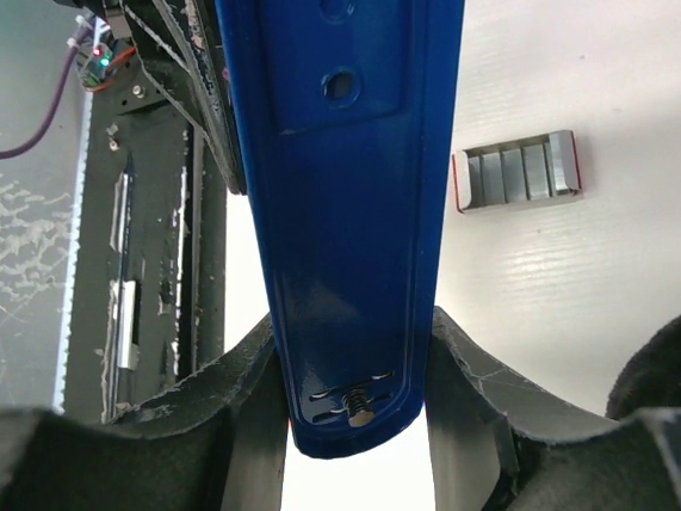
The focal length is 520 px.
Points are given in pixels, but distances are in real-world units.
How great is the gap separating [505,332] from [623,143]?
130 mm

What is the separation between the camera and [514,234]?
307mm

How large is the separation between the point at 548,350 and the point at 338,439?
0.642 feet

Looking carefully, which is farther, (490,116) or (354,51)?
(490,116)

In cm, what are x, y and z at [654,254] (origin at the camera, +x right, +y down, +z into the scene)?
(17.1, 0.0, 27.2)

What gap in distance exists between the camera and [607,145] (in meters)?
0.29

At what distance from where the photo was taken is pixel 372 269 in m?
0.10

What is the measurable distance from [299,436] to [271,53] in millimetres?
89

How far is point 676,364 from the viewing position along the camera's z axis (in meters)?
0.21

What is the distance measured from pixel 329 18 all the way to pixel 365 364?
0.236ft

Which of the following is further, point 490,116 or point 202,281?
point 202,281

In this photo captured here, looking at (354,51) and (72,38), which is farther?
(72,38)

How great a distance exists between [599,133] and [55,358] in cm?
44.9

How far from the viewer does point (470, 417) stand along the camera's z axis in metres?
0.08

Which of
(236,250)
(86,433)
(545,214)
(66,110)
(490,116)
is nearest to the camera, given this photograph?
(86,433)

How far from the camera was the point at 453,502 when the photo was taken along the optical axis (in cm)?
9.4

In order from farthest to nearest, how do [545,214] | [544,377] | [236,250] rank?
[236,250] > [545,214] > [544,377]

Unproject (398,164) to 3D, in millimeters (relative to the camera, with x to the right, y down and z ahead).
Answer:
(10, -15, 86)

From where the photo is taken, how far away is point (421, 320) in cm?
11.0

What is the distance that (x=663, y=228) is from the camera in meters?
0.27

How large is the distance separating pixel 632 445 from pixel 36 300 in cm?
52.2

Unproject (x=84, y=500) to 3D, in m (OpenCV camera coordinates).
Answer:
(-0.021, 0.020, 0.043)

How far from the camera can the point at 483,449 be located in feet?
0.23
